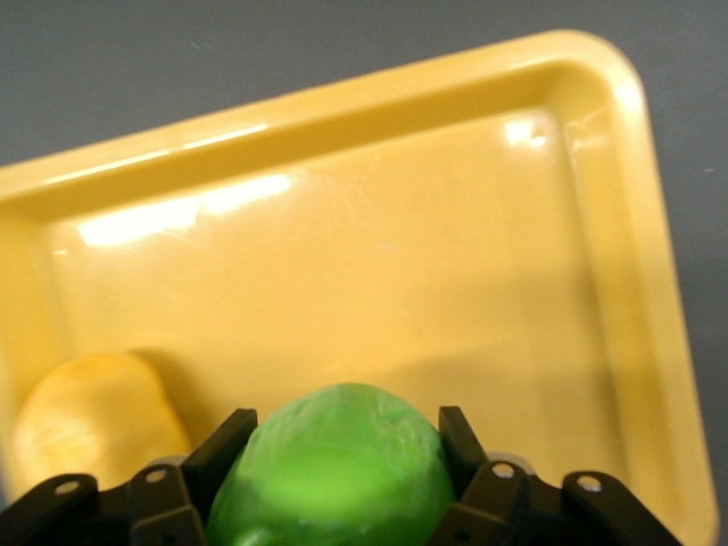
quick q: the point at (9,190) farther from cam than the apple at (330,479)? Yes
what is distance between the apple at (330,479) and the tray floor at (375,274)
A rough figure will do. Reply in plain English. Best guess: 0.14 m.
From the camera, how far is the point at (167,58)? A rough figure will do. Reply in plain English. About 0.23 m.
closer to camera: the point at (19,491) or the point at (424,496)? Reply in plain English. Should be the point at (424,496).
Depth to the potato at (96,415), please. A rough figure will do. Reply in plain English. About 0.20 m from the camera.
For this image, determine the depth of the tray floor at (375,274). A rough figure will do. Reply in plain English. 0.23 m, roughly.
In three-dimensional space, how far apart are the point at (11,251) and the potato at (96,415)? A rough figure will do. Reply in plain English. The distance is about 0.10 m.
